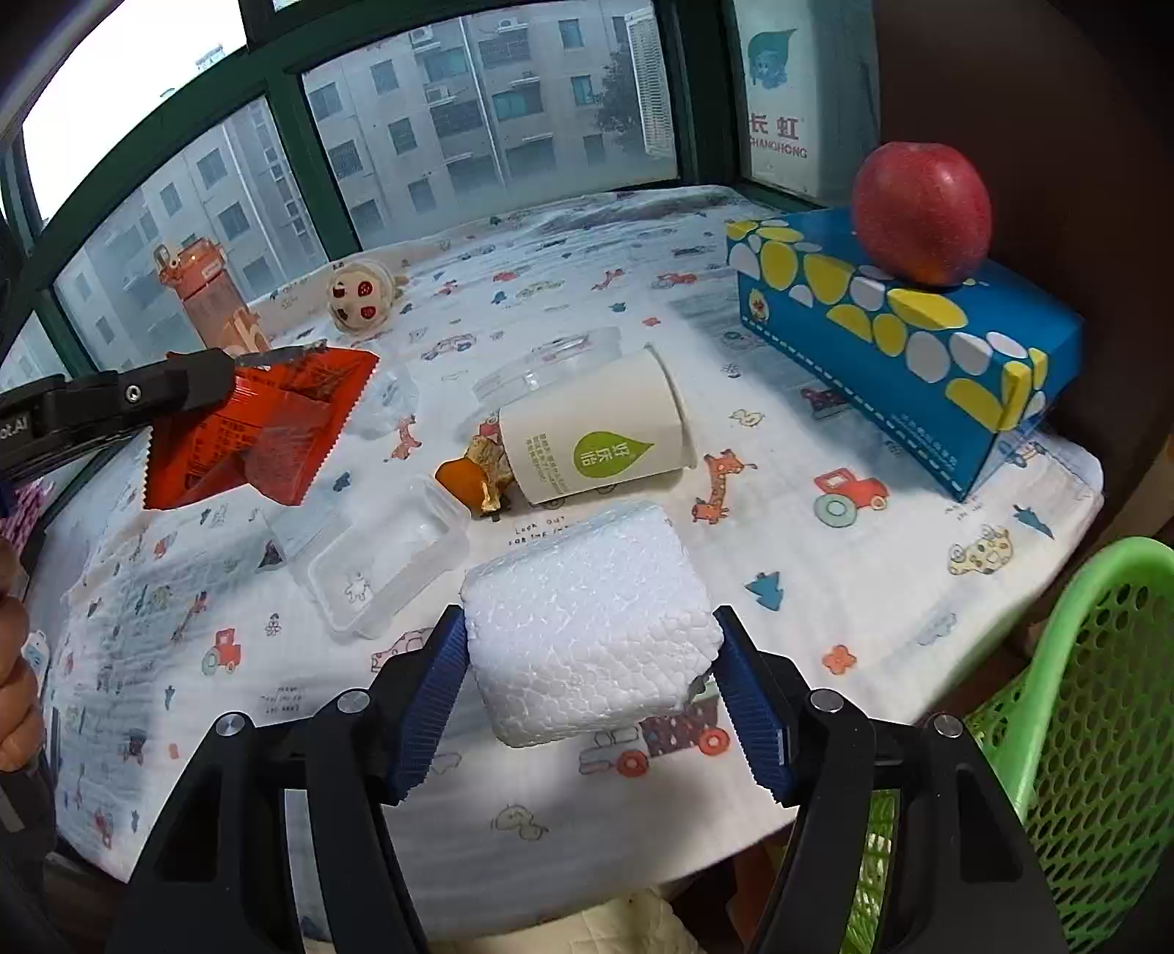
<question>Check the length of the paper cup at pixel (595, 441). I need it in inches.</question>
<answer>close to 3.1 inches</answer>
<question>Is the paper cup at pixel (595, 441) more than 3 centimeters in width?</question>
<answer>Yep.</answer>
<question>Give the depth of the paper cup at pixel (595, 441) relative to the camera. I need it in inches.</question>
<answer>7.7 inches from the camera.</answer>
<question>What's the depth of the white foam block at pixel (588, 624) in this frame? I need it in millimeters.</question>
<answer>About 105 millimeters.</answer>
